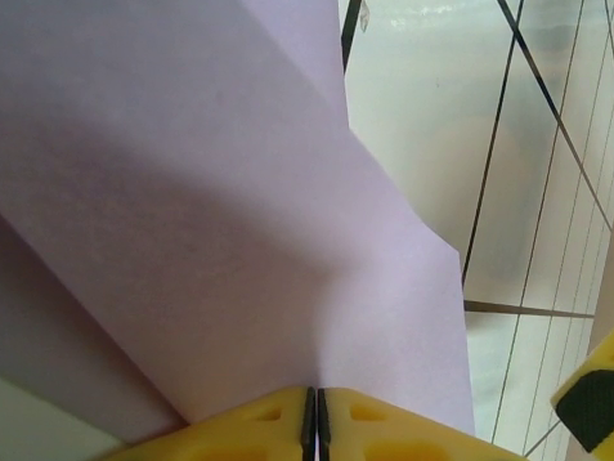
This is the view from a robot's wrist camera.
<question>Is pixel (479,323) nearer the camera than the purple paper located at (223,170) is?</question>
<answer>No.</answer>
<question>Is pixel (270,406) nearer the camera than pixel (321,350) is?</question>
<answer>Yes.</answer>
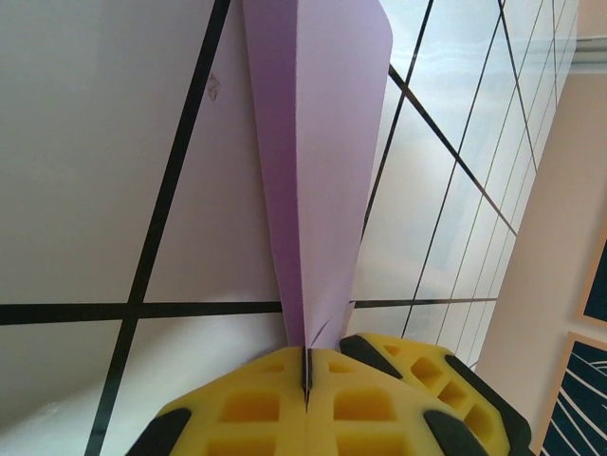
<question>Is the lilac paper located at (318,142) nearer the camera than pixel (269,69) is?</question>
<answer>No.</answer>
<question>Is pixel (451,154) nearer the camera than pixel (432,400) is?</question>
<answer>No.</answer>
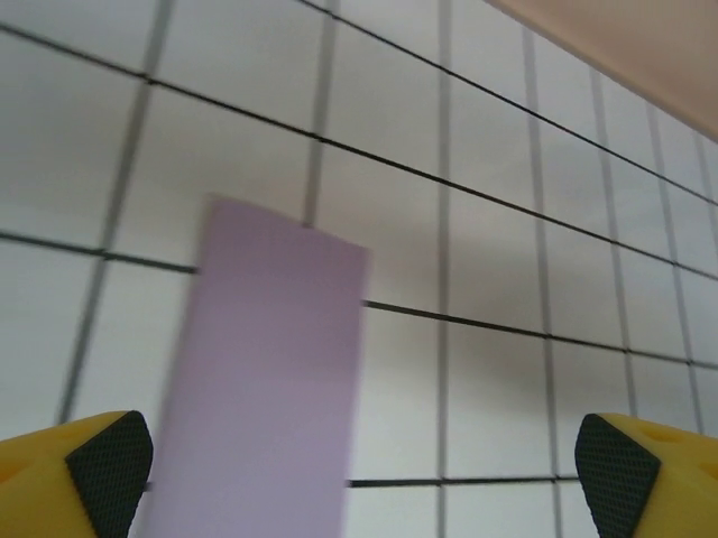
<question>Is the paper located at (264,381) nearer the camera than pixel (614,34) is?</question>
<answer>Yes.</answer>
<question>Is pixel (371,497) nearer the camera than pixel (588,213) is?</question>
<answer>Yes.</answer>
